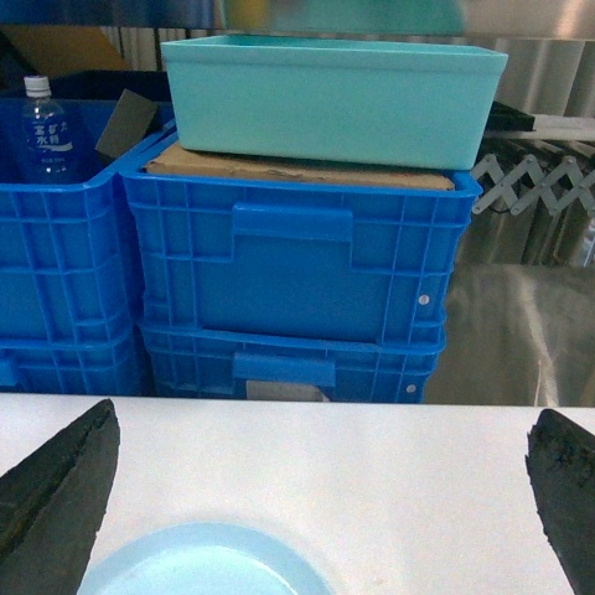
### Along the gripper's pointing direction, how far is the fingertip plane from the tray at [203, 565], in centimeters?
13.0 cm

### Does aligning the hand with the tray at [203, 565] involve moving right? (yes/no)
no

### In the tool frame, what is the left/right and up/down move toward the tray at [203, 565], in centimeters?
left 6.3 cm; down 25.5 cm

